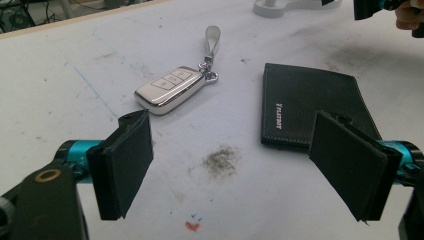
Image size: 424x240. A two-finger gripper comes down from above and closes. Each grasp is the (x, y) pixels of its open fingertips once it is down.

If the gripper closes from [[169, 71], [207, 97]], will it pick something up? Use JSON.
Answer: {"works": true}

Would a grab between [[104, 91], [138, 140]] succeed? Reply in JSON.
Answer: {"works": false, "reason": "misses"}

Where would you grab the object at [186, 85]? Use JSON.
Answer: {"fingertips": [[148, 78], [193, 116]]}

